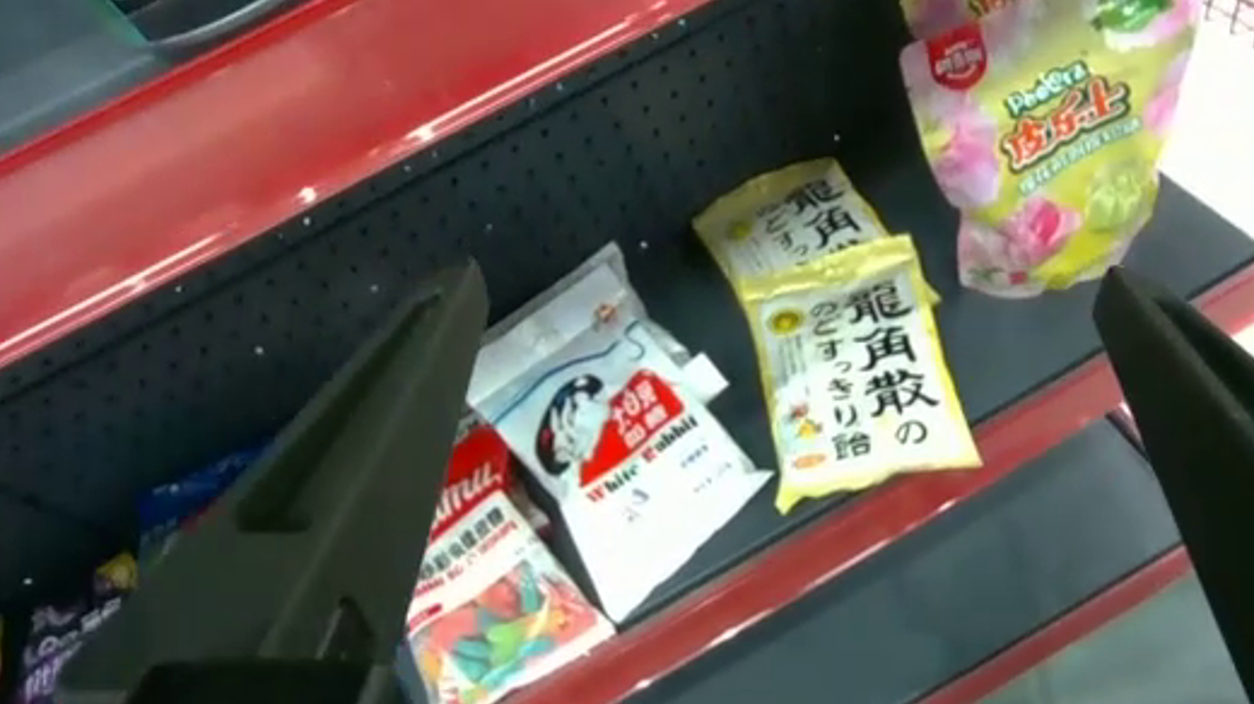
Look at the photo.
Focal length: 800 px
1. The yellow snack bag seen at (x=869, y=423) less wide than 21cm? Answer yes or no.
yes
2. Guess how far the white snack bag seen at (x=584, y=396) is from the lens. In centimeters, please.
55.9cm
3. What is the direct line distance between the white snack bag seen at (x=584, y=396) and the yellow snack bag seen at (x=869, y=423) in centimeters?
19.7cm
